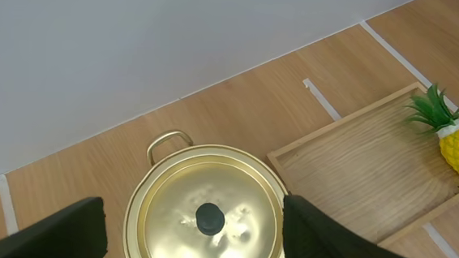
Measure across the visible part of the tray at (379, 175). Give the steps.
Real size ≈ 15.9 cm
Opposite edges: (343, 119), (410, 231)
Size in the image = √((410 - 343)² + (231 - 119)²) = 131 px
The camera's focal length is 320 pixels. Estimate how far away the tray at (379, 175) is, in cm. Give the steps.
Depth = focal length × real size / size in the image = 320 × 15.9 / 131 = 38.8 cm
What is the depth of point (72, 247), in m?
0.09
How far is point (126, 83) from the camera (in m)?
0.39
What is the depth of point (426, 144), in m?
0.43
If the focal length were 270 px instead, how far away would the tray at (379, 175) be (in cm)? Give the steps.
Depth = focal length × real size / size in the image = 270 × 15.9 / 131 = 32.8 cm
